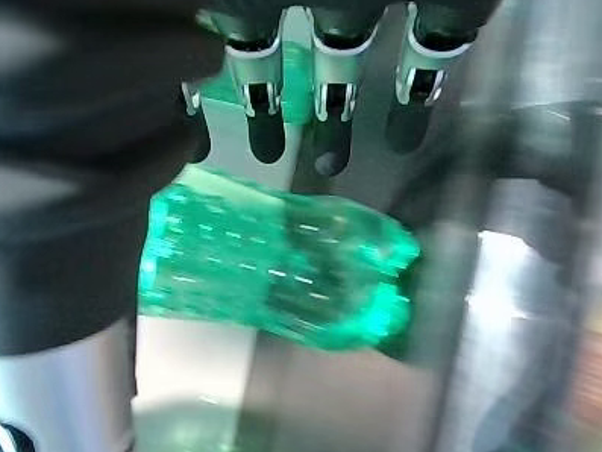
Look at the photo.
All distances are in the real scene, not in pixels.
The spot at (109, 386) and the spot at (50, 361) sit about 11 millimeters from each other.
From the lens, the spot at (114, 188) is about 53 millimeters away.
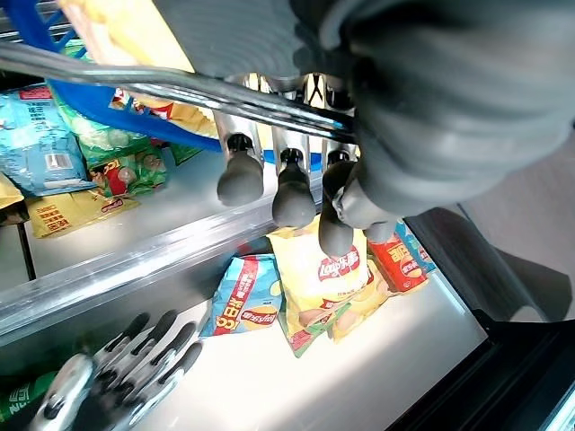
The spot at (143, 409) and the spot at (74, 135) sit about 477 millimeters from each other.
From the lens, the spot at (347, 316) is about 569 millimeters away.
